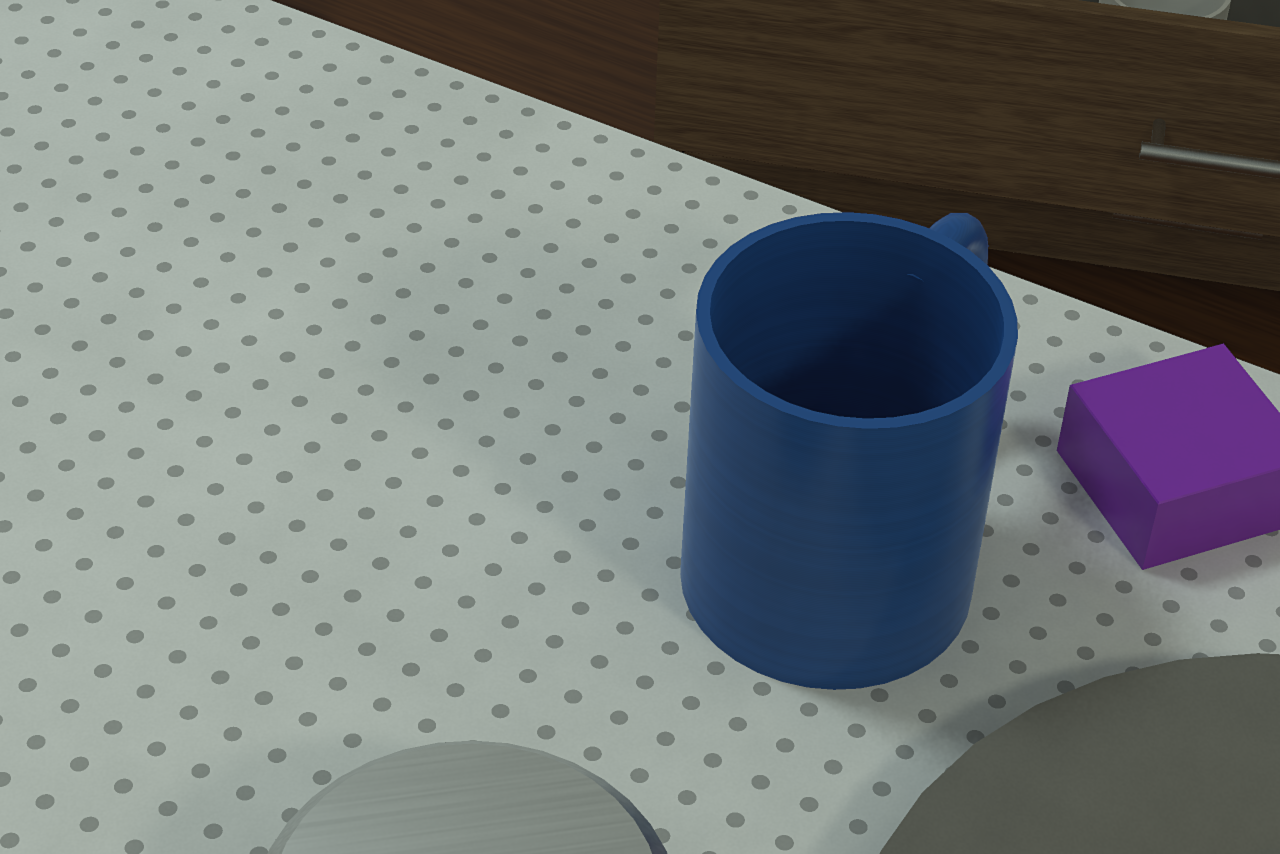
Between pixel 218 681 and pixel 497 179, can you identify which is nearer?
pixel 218 681

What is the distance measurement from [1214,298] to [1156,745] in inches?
53.50

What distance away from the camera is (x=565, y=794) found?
53.1 cm

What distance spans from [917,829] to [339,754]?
0.130 meters

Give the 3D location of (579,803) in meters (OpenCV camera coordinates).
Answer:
(-0.012, 0.076, 0.529)

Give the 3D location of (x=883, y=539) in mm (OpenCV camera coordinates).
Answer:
(53, 24, 564)

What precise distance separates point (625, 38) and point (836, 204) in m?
0.286

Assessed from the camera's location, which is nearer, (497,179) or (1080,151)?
(497,179)

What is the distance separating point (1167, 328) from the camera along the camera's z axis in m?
1.864

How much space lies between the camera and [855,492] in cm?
55.2

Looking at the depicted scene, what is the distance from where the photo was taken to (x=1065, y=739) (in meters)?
0.572

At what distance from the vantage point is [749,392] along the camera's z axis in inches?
21.49

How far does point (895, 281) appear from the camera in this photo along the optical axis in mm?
596

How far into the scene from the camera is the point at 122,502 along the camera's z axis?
634mm

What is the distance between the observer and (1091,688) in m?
0.581

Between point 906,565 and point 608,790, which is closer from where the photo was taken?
point 608,790

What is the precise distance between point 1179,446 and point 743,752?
13.3cm
